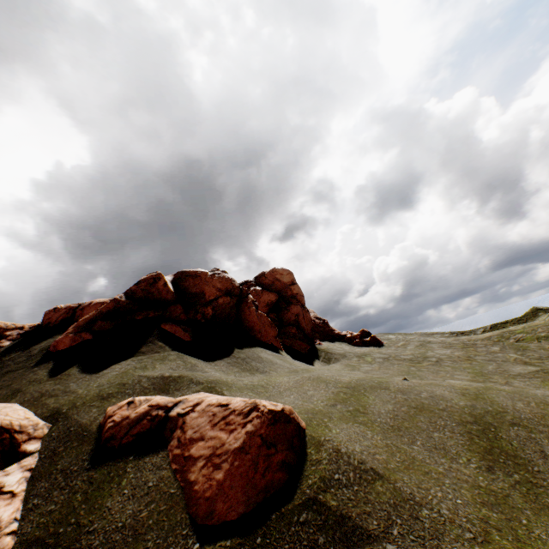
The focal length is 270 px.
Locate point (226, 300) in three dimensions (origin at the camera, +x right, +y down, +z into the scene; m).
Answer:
(-2.84, 1.53, 16.09)

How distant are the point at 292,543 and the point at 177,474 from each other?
242cm

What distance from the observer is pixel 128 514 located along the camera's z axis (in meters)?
4.57

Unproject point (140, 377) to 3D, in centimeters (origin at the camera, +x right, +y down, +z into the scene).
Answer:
(-436, 335, 891)

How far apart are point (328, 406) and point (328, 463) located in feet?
9.09

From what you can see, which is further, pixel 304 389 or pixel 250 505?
pixel 304 389

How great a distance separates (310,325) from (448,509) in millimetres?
22336

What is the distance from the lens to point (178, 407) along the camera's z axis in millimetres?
6676

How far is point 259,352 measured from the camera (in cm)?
1387

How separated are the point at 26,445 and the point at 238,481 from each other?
18.2 feet

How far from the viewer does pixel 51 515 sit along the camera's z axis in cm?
484

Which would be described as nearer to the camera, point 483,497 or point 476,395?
point 483,497

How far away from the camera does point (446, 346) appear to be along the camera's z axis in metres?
23.0

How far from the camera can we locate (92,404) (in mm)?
7680

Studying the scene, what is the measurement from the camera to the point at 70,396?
831cm

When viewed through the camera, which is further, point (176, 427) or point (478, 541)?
point (176, 427)

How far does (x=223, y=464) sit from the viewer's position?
4867mm

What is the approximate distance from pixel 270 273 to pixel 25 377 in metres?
19.5

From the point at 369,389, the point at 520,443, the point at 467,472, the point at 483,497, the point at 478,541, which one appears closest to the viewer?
the point at 478,541

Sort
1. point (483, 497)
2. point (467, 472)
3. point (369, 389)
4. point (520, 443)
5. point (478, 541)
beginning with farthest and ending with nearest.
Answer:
1. point (369, 389)
2. point (520, 443)
3. point (467, 472)
4. point (483, 497)
5. point (478, 541)

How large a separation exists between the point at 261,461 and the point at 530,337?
4292cm

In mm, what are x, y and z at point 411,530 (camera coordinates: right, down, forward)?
(1992, 3728, 3996)

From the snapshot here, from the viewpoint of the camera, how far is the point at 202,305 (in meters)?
15.4
